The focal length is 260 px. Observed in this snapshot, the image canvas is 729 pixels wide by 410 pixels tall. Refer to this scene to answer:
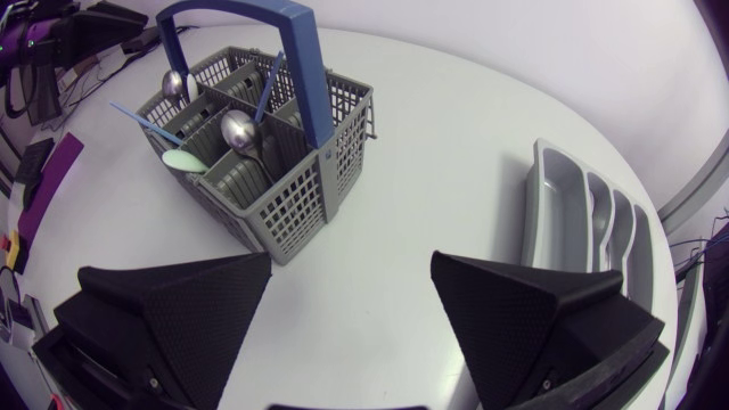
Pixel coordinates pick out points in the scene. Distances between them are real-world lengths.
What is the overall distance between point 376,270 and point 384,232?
0.136 feet

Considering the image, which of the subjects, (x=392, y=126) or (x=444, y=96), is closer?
(x=392, y=126)

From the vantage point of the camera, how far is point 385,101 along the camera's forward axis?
0.38 m

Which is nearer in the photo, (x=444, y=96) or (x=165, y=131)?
(x=165, y=131)

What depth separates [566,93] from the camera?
0.43 metres

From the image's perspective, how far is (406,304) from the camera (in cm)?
22.3

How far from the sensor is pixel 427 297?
22.7 centimetres

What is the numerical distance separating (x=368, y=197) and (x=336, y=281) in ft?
0.33

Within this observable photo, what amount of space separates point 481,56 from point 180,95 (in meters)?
0.58

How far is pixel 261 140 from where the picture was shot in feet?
0.63

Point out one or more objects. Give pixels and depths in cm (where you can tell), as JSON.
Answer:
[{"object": "grey drawer organizer", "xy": [581, 222]}, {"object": "basket", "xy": [286, 183], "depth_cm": 15.8}]

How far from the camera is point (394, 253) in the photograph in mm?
252

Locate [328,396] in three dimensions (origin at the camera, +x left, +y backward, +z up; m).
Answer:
(0.022, -0.175, -0.180)

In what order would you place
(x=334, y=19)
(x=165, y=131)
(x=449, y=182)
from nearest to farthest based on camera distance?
(x=165, y=131) → (x=449, y=182) → (x=334, y=19)

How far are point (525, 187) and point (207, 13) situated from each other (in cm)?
96.6

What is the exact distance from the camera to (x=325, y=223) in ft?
0.86

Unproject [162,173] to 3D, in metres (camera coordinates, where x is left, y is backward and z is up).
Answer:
(0.279, -0.301, 0.026)

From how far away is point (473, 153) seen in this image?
32.8 centimetres
